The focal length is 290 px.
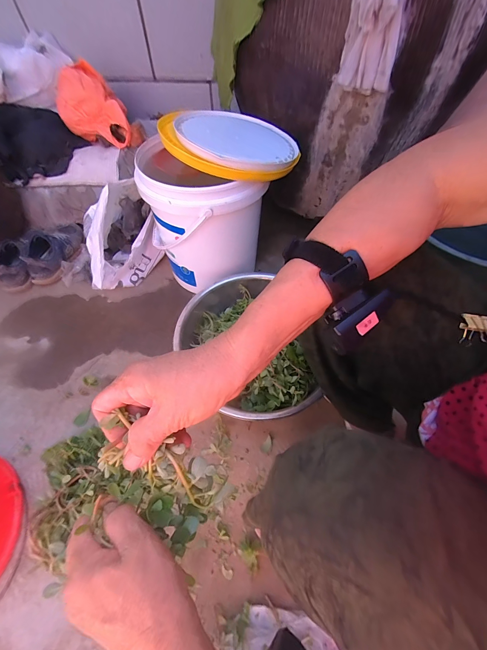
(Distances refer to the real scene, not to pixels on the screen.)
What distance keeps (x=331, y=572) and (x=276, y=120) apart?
2.718ft

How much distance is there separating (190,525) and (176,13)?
1432 millimetres

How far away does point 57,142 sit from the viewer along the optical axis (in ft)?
3.132

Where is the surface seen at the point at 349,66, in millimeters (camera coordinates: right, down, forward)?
(199, -486, 543)

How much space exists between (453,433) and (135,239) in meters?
0.788

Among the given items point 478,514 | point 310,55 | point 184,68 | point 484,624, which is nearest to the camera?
point 484,624

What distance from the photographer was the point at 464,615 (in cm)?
13.6

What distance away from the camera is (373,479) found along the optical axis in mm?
152

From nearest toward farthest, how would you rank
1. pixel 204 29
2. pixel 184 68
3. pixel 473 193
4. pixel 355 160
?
pixel 473 193
pixel 355 160
pixel 204 29
pixel 184 68

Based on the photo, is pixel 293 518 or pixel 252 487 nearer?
pixel 293 518

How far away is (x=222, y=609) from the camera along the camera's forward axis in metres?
0.478

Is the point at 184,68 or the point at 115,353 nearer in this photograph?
the point at 115,353

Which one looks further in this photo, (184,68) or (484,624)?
(184,68)

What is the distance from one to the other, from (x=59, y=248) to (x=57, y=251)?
1.4cm

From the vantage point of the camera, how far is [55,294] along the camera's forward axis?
846 mm

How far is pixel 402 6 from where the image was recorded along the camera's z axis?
1.513 feet

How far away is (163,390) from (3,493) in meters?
0.587

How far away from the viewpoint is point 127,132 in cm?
96.8

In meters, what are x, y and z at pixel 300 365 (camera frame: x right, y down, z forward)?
(0.119, 0.085, 0.600)

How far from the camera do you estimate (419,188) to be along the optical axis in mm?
228

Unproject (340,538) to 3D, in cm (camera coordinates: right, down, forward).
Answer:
(4.8, 10.5, 14.2)

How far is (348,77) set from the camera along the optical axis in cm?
56.7

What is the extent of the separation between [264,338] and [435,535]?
0.147 metres
